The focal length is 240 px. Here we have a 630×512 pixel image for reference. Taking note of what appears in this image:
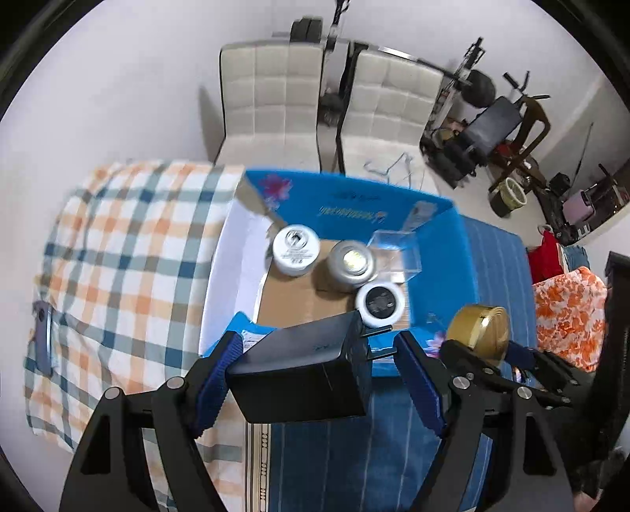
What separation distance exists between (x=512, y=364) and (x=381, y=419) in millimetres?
239

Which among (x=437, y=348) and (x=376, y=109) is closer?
(x=437, y=348)

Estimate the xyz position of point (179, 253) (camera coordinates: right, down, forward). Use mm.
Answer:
(-238, -26, 373)

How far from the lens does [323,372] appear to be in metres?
0.08

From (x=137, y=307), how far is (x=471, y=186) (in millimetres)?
2165

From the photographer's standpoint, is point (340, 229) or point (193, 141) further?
point (193, 141)

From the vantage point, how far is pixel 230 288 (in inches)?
12.01

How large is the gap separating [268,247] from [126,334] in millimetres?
297

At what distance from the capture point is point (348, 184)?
331mm

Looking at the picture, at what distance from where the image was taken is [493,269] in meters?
0.44

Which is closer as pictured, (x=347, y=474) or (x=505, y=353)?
(x=505, y=353)

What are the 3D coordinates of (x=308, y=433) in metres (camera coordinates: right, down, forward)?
(-0.011, 0.245, 0.296)

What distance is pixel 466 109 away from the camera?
1.55 m

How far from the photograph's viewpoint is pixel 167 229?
1.255 feet

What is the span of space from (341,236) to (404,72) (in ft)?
2.78

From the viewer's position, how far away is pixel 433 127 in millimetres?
1676

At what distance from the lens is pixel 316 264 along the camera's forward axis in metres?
0.39

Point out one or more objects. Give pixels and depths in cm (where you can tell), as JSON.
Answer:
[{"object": "checked cloth", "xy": [118, 256], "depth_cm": 34.9}, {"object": "orange-patterned chair", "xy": [566, 311]}, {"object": "open blue box", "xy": [354, 201], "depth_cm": 35.1}, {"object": "blue striped cloth", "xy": [354, 452], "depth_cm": 28.9}, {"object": "clear plastic case", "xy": [394, 251]}, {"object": "silver jar", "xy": [351, 262], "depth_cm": 34.2}]
